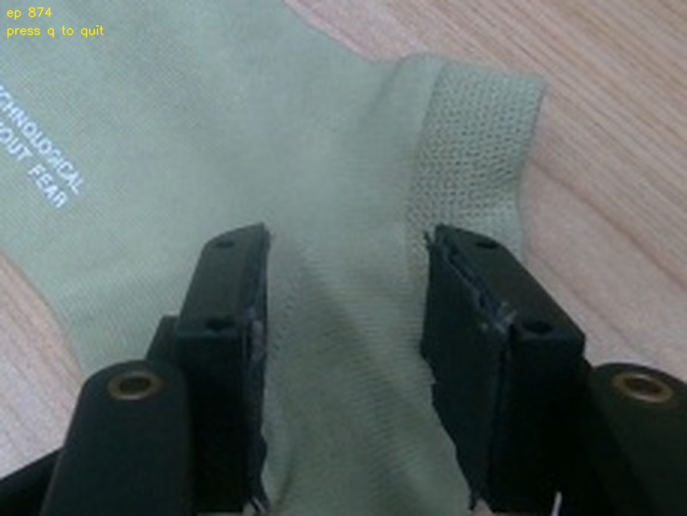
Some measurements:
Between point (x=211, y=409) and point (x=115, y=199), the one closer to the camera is point (x=211, y=409).
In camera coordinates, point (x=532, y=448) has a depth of 3 inches.
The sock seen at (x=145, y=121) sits 5 inches from the camera.
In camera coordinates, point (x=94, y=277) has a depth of 4 inches.
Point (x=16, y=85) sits 5 inches from the camera.
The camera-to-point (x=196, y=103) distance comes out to 5 inches.
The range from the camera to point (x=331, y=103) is 5 inches.
